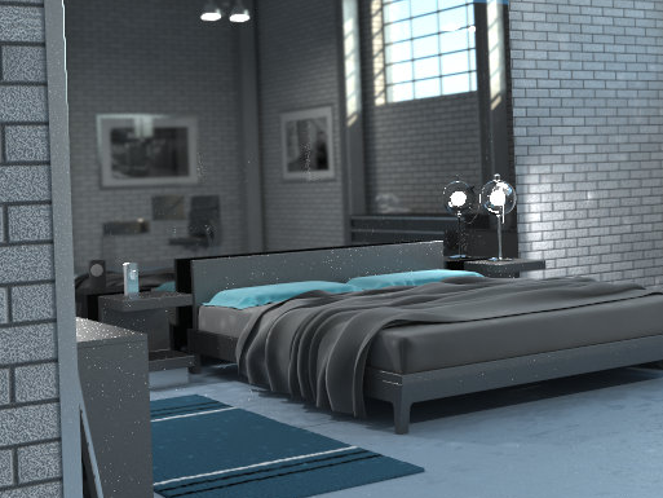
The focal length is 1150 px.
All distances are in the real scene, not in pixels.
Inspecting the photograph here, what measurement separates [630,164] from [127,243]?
4284 millimetres

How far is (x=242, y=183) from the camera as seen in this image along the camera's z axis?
23.4 feet

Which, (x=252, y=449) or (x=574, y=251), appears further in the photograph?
(x=574, y=251)

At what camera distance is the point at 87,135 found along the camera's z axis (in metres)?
6.62

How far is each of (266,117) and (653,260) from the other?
3.73 m

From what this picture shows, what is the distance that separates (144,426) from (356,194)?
14.3ft

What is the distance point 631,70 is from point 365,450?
540 centimetres

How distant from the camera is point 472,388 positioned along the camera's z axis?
5.14m

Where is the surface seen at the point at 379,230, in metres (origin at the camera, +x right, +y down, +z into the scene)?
(0.32, -0.12, 7.66)

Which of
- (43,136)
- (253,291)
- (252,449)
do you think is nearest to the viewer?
(43,136)

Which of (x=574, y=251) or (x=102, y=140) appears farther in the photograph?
(x=574, y=251)

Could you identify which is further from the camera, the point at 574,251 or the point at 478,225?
the point at 574,251

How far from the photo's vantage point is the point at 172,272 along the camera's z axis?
692 centimetres

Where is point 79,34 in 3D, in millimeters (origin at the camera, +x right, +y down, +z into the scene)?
(-1445, -1233, 6579)

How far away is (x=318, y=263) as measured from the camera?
727 cm

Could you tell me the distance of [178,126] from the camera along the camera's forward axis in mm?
6908

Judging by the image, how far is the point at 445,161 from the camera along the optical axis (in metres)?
7.93

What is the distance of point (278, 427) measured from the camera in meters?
5.20

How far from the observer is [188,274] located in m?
6.97

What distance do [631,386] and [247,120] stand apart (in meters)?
2.86

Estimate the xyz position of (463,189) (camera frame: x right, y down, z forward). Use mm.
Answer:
(927, -418, 8014)

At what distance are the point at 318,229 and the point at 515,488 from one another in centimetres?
358

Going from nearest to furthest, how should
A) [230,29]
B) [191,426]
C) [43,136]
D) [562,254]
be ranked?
1. [43,136]
2. [191,426]
3. [230,29]
4. [562,254]
